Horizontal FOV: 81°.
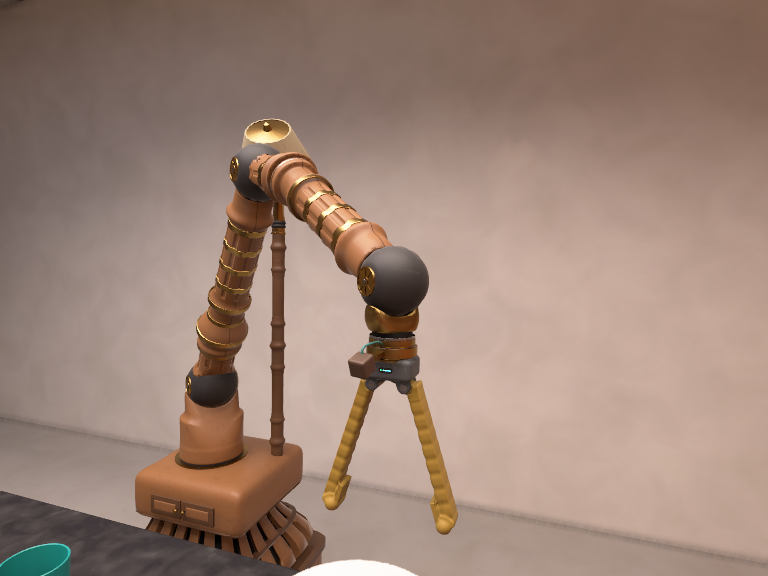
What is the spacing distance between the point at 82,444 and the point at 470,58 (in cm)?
348.6

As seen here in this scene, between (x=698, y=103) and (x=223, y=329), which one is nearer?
(x=223, y=329)

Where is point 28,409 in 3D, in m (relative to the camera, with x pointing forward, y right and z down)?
(3.510, -2.759, 0.943)

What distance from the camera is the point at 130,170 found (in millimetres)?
3062

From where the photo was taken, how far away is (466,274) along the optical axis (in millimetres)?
2378

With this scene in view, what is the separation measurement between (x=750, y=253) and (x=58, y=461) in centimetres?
397.5

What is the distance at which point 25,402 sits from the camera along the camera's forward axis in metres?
3.517

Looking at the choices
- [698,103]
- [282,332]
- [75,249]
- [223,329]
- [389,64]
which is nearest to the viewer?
[223,329]

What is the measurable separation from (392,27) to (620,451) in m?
2.465

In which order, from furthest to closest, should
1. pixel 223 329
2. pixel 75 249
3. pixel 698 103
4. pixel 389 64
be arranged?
pixel 75 249 → pixel 389 64 → pixel 698 103 → pixel 223 329

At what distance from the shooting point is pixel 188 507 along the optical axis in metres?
1.214

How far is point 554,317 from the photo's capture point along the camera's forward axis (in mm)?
2251

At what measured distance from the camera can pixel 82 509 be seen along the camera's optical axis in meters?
2.335

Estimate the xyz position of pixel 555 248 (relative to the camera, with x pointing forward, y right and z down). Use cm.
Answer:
(223.2, 84.6, -19.5)

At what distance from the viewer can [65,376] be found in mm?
3362

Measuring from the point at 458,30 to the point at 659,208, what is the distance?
132.7 centimetres

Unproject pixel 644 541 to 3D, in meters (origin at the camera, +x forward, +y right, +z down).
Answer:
(2.165, 1.247, 1.213)

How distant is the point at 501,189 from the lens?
2.299 m

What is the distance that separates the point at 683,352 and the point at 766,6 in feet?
4.980

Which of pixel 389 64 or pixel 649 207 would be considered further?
pixel 389 64

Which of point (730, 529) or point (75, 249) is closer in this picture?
point (730, 529)

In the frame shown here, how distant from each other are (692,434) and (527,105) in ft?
5.707

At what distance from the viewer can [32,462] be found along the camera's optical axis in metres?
2.846
